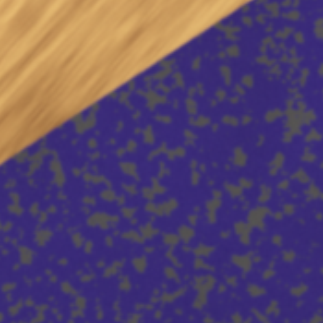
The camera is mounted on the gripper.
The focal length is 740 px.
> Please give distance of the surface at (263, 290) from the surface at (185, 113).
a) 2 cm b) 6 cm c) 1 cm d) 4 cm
b
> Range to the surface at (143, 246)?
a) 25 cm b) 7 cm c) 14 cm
a
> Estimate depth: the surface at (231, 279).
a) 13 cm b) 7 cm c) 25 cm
c
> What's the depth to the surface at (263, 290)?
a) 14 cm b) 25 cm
b
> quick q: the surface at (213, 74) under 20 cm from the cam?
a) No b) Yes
a
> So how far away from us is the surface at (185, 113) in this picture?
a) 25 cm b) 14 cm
a
